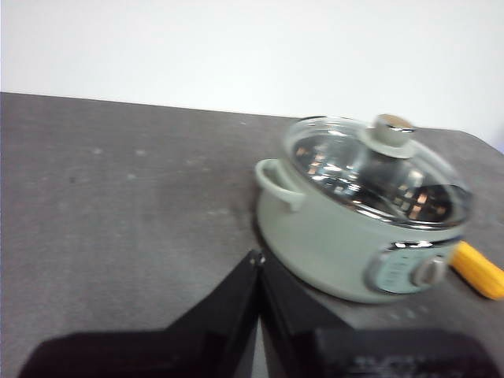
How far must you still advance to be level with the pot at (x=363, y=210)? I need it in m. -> The axial distance from the jaws to the pot at (x=363, y=210) is 0.205 metres.
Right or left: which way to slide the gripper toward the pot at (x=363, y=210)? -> With respect to the fingers, the pot at (x=363, y=210) is located on the right.
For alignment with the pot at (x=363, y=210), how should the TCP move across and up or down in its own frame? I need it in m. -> Aligning the claw with the pot at (x=363, y=210) in gripper coordinates takes 0.103 metres to the right and 0.070 metres down.
